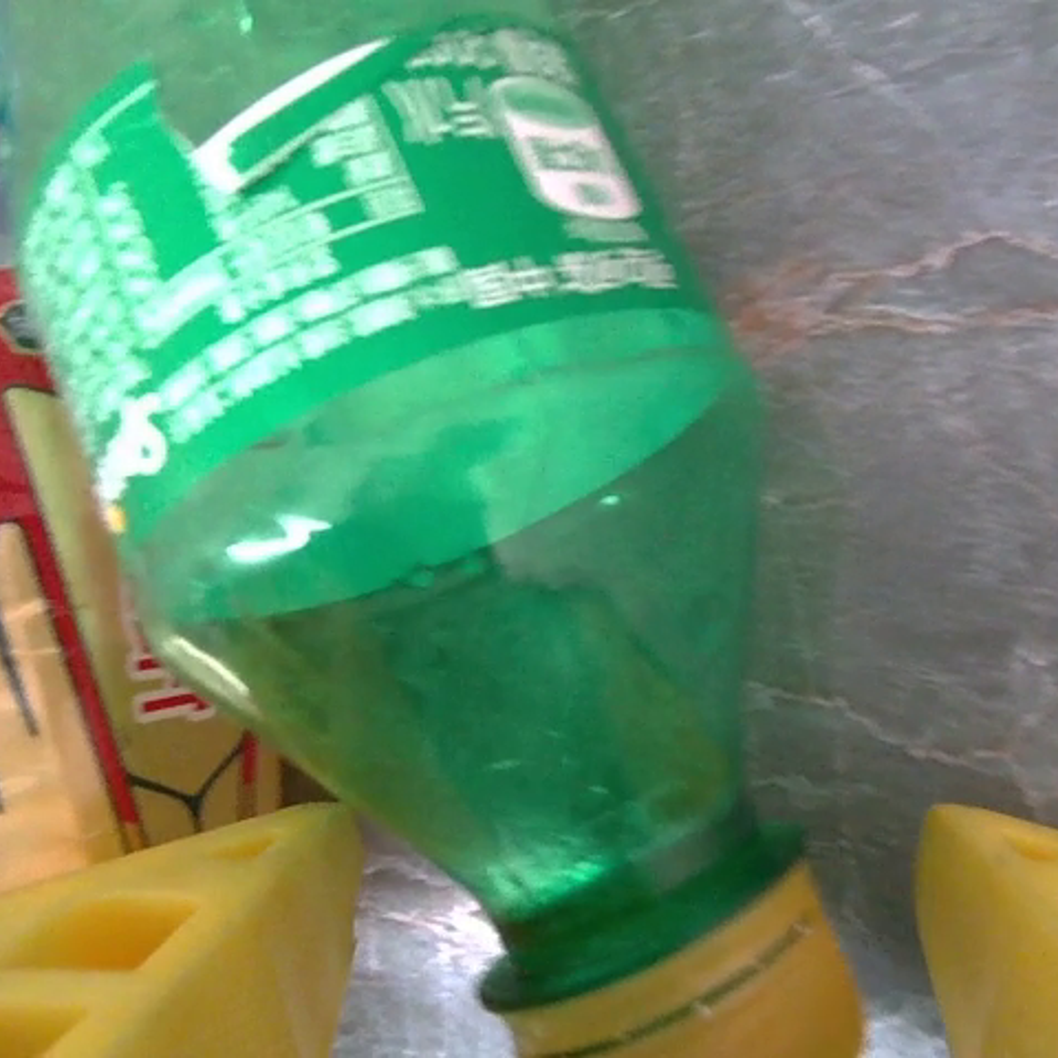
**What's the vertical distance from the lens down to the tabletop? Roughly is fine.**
Roughly 11 cm.

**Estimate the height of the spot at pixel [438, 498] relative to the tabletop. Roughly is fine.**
Roughly 5 cm.

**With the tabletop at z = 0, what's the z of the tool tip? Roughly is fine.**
Roughly 2 cm.

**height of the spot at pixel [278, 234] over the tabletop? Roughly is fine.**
Roughly 6 cm.

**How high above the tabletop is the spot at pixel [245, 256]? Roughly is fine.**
Roughly 6 cm.

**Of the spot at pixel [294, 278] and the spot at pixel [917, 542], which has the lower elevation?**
The spot at pixel [917, 542].

